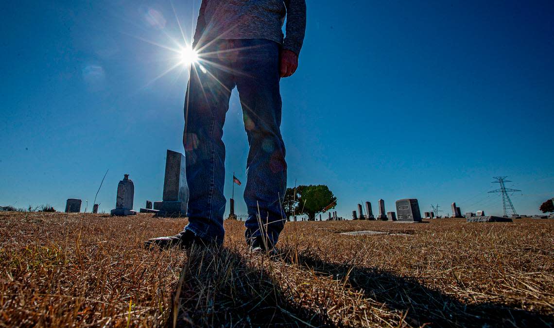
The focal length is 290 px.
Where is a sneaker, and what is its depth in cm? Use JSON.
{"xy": [174, 241], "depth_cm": 117.9}
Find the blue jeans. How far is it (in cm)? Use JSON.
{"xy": [257, 127], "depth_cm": 129.0}
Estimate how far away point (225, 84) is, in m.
1.421
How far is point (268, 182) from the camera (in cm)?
126.0
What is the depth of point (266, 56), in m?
1.351
